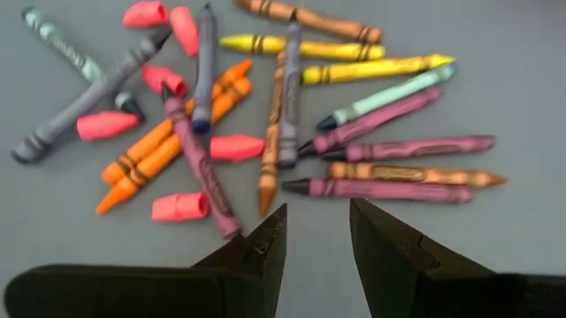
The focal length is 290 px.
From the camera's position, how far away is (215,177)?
0.13 m

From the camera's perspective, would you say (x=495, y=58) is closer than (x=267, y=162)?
No

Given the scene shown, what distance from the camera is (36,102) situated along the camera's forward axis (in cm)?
14.2

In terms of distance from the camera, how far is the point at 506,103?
0.17 m

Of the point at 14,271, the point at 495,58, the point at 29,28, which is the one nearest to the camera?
the point at 14,271

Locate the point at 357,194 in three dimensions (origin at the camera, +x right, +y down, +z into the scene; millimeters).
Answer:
(34, 15, 135)

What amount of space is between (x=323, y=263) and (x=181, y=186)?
0.07 m

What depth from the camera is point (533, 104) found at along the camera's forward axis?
0.552ft

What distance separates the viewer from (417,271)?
0.06 meters

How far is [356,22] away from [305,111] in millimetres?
73

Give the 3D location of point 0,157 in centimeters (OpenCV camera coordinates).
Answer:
(-13.2, -0.2, 13.2)

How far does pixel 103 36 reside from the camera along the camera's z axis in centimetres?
15.8

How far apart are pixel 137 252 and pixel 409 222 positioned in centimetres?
12.5

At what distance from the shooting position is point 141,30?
0.531ft

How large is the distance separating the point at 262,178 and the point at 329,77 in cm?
6.8

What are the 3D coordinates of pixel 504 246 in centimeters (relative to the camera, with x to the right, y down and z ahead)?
(10.6, 4.1, 13.8)

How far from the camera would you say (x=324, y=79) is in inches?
6.13

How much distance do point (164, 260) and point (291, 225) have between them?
57 millimetres

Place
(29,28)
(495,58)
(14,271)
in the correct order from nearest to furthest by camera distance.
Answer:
(14,271), (29,28), (495,58)

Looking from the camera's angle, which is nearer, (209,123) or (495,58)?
(209,123)

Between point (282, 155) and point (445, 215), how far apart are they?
0.09m

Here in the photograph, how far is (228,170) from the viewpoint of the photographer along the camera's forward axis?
0.14 m

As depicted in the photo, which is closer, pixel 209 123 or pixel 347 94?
pixel 209 123
